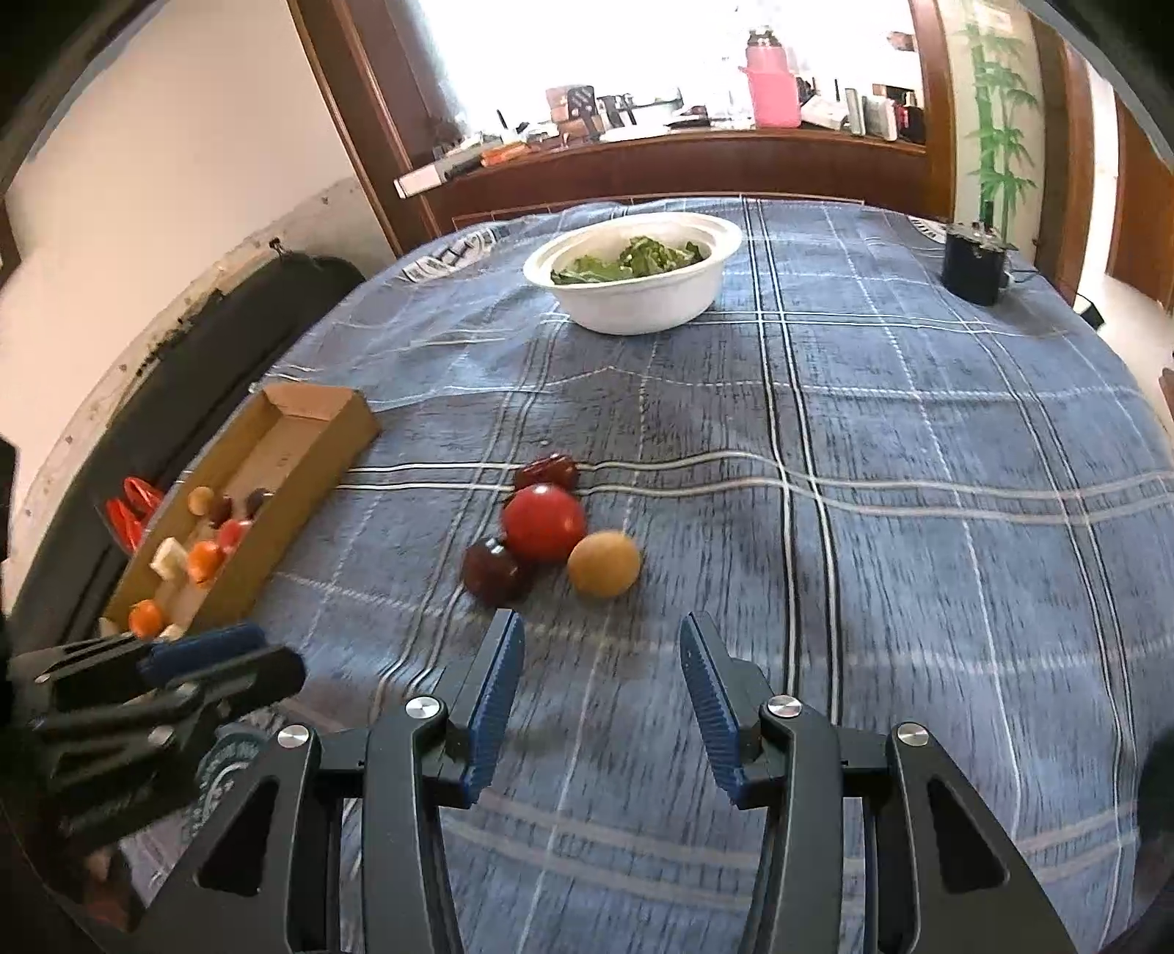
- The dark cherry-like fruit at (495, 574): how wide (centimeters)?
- 2.9 centimeters
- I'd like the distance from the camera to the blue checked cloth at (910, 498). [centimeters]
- 16.3 centimeters
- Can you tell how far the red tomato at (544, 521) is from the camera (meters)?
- 0.177 meters
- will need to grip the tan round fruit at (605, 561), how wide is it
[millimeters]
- 27 millimeters
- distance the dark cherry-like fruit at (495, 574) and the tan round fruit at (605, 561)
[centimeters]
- 4.6 centimeters
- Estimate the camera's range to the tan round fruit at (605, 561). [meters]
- 0.162 meters
